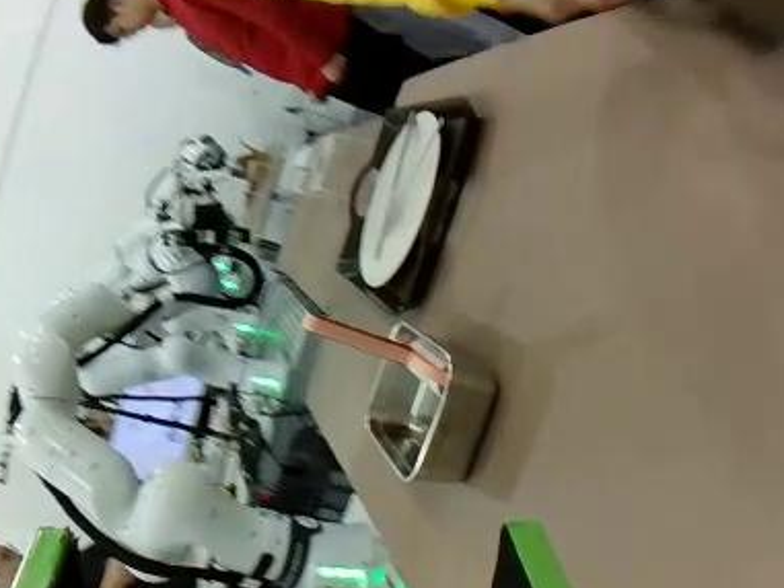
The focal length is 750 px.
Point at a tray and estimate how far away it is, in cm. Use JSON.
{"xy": [406, 290], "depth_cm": 93.7}
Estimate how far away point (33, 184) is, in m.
4.346
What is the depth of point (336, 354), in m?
1.218
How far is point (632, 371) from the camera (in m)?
0.487
